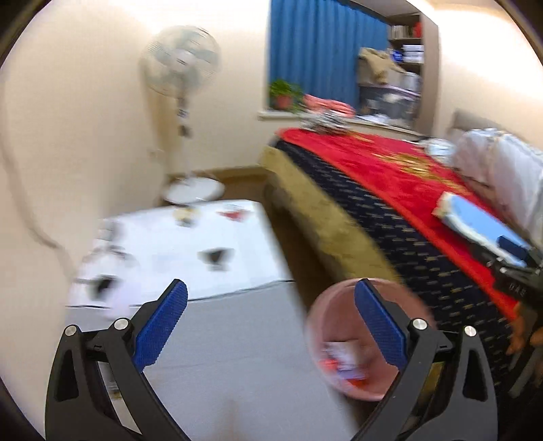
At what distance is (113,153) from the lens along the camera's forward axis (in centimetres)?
57.4

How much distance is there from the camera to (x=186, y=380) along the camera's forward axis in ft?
0.690

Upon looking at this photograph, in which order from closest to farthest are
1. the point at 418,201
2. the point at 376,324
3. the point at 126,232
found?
the point at 376,324 → the point at 418,201 → the point at 126,232

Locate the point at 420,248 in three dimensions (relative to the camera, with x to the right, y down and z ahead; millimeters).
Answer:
(281, 50, 322)

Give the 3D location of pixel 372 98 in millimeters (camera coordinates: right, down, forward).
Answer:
(1146, -1408, 1894)

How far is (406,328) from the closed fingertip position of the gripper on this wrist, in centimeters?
8.7

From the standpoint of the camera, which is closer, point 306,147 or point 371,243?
point 371,243

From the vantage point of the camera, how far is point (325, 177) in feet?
2.075

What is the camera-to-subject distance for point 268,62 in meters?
1.673

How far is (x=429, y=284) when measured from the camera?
298mm

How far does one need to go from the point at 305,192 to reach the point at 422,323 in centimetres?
72.5

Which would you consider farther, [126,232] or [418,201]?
[126,232]

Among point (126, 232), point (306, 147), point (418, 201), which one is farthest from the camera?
point (306, 147)

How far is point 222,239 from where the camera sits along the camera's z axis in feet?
1.530

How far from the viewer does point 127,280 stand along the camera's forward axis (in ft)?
1.129

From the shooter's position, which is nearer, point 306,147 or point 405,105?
point 306,147

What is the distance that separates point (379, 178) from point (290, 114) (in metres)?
1.228

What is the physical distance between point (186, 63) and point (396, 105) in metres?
2.032

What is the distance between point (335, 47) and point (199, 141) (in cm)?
189.3

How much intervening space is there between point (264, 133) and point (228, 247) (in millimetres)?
1302

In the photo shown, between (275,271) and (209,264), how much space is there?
13.4 cm

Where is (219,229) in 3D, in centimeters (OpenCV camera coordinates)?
(-12.8, 1.9, 49.7)

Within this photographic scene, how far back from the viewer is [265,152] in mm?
1204

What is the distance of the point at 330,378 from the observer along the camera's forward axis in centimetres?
22.4

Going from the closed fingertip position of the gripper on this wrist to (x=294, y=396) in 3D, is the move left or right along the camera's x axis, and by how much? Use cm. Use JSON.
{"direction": "right", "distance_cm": 3.0}

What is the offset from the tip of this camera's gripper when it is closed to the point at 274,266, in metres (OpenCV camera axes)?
(0.004, 0.053, 0.275)

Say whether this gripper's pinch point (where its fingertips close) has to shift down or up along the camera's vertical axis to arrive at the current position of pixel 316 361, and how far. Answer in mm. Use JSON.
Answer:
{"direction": "down", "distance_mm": 167}
